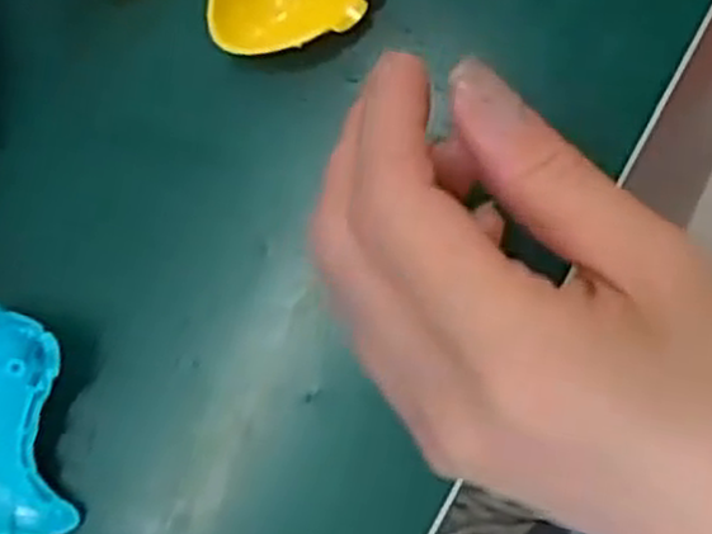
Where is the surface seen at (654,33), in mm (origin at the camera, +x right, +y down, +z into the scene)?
(84, -66, 263)

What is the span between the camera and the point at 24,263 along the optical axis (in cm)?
28.2

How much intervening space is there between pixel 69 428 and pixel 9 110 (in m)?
0.091

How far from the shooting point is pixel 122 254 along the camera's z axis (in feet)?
0.908

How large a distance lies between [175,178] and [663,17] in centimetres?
14.4

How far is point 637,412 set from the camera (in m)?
0.179

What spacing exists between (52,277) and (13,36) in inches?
2.95

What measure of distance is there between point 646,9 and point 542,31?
3.0 cm

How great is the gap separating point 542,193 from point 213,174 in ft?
0.359

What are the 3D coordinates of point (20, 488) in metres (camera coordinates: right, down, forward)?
(-0.083, 0.055, 0.267)

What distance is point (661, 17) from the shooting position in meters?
0.262

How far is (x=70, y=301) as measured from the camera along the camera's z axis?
278 millimetres

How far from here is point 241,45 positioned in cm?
26.1

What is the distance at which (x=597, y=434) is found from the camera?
0.179 meters

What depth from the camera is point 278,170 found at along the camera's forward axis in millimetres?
272

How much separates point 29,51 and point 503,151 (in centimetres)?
16.2

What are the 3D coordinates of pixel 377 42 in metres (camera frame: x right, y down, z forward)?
(0.006, -0.063, 0.269)

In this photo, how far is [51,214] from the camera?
28.0cm
